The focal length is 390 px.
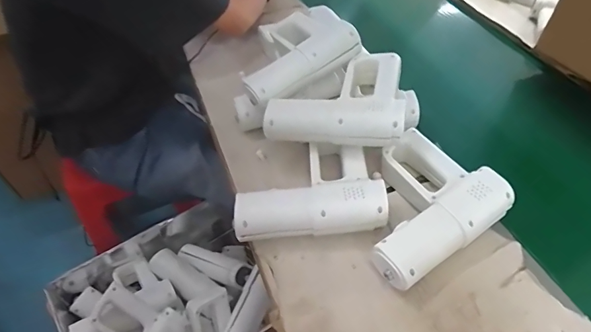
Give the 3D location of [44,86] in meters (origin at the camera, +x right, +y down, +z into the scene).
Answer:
(-0.761, -0.240, 1.177)

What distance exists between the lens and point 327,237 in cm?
54.4

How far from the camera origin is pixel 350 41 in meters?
0.656

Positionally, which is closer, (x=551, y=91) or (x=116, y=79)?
(x=551, y=91)

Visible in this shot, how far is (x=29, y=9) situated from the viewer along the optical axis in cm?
82.6

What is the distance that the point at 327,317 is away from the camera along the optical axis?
47.6 cm

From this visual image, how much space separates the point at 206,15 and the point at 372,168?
2.327 feet

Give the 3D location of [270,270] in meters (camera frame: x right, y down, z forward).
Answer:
(-0.034, 0.140, 0.523)

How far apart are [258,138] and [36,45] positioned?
2.290 feet

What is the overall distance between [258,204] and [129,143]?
0.467 m

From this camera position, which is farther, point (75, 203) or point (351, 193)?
point (75, 203)

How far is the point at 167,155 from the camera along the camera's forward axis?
86.8 cm

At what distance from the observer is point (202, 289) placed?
36.27 inches

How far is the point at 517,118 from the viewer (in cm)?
93.8

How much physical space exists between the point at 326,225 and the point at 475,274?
20.0cm

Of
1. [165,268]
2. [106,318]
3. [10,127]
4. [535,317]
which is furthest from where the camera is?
[10,127]

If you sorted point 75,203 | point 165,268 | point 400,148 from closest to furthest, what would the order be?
point 400,148 → point 165,268 → point 75,203

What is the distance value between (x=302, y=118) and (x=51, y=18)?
2.164 feet

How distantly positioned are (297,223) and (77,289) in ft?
2.271

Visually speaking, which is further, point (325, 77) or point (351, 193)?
point (325, 77)

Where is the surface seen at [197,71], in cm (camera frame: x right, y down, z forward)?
(-22.6, -21.8, 89.8)

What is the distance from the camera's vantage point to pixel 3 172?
1393 mm

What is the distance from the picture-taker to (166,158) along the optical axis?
86.9cm
